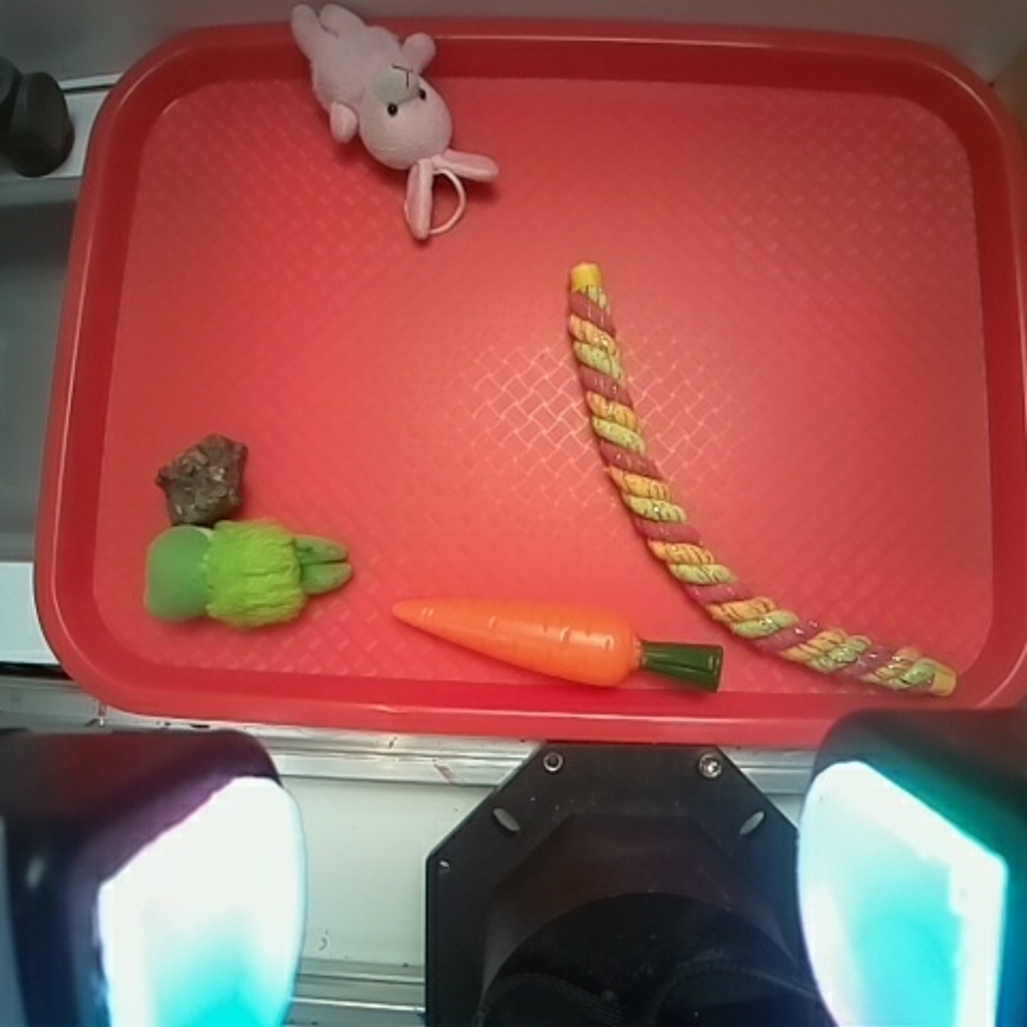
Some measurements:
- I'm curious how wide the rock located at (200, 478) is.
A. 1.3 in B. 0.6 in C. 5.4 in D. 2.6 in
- A
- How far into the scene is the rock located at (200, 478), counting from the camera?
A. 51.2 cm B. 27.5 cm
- B
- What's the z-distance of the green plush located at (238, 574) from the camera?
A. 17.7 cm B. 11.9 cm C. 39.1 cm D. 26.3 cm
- D
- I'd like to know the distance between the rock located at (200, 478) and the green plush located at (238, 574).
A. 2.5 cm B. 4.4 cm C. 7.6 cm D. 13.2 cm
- B
